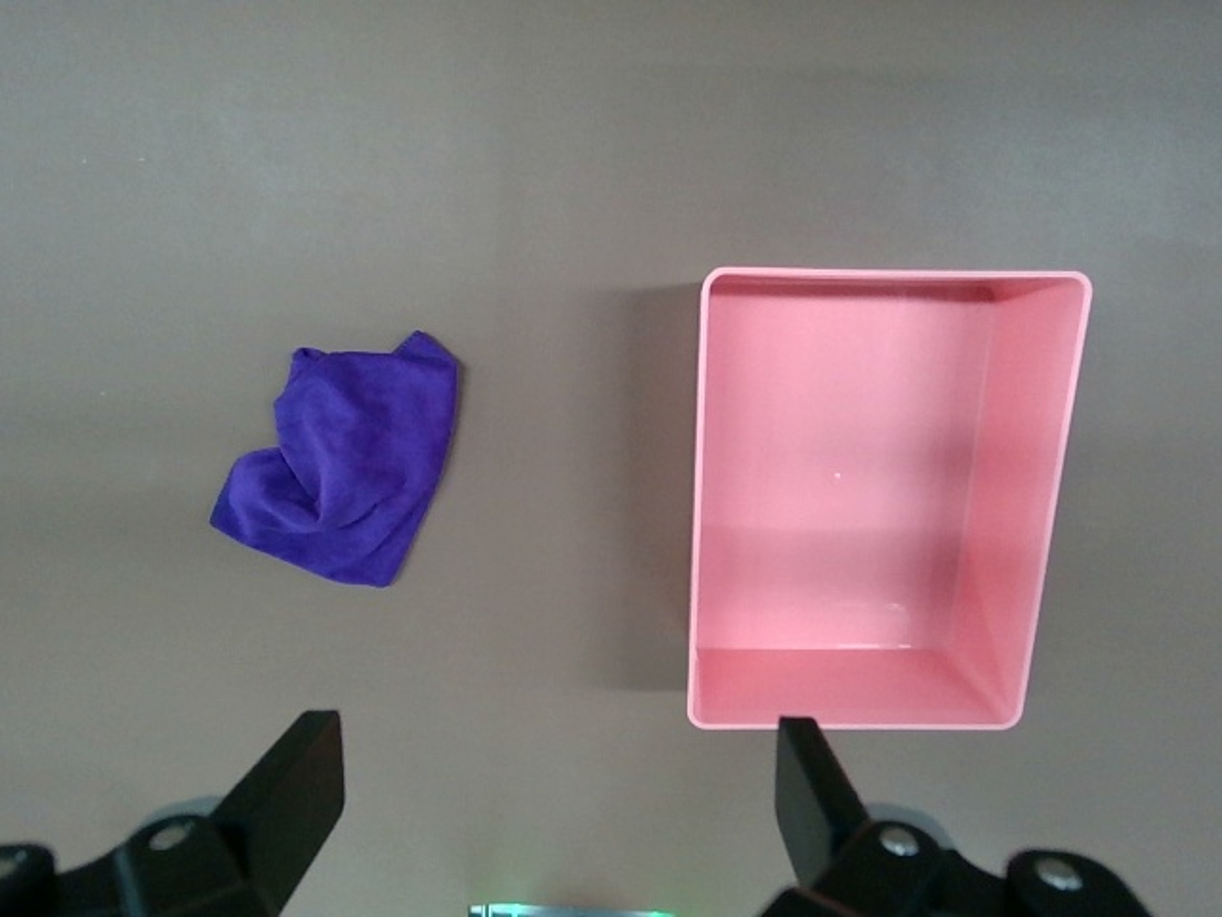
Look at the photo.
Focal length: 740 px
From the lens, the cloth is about 55.1cm away.
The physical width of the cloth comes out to 13.3cm.
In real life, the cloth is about 19.0cm long.
